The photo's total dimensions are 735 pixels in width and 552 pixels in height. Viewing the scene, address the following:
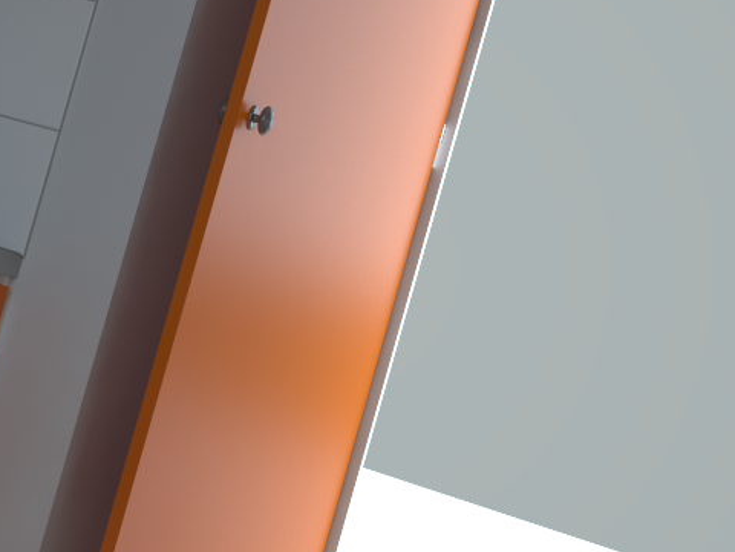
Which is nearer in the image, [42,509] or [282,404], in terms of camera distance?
[42,509]

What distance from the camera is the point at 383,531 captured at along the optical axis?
12.2 metres

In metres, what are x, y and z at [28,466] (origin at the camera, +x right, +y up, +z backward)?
(-0.46, -0.26, -1.82)

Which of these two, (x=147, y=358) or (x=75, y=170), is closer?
(x=75, y=170)

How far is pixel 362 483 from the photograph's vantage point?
14745mm

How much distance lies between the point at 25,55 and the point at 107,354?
0.43 metres

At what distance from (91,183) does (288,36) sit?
338mm

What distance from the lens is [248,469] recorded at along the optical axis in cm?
214

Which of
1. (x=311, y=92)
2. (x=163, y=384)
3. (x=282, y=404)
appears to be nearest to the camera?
(x=163, y=384)

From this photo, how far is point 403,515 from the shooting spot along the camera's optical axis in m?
13.4

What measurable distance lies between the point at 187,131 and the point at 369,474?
550 inches

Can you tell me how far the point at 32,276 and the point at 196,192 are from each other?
11.4 inches

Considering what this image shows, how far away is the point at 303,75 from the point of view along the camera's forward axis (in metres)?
1.94

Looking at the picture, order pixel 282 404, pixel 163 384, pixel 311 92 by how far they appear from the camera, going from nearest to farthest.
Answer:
pixel 163 384, pixel 311 92, pixel 282 404

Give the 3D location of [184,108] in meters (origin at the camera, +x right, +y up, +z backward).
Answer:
(-0.26, 0.23, -1.87)

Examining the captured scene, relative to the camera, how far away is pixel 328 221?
7.14ft

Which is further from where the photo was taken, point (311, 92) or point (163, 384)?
point (311, 92)

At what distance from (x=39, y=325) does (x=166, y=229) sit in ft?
0.76

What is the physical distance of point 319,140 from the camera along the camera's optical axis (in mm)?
2052

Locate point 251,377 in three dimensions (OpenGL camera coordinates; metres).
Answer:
(-0.18, -0.15, -2.05)

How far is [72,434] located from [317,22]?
2.21ft

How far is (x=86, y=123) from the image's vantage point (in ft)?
6.04

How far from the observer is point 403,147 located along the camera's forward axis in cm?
242
